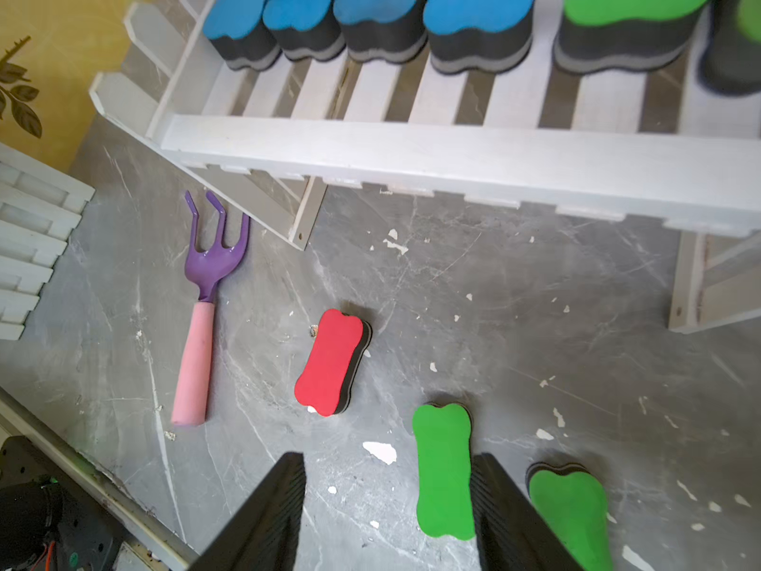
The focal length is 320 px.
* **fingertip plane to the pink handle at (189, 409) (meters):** 0.14
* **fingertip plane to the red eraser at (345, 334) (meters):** 0.14
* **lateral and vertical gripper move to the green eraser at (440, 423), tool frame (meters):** 0.04 to the right; 0.08 down
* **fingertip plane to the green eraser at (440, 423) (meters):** 0.09
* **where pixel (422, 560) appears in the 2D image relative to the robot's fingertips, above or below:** below
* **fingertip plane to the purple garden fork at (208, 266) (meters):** 0.23
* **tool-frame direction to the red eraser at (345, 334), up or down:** down
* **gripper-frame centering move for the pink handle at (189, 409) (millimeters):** 165 to the left; 120 down
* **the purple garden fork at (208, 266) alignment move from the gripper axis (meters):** 0.18 to the left; 0.04 down
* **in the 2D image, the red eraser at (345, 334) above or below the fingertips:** above
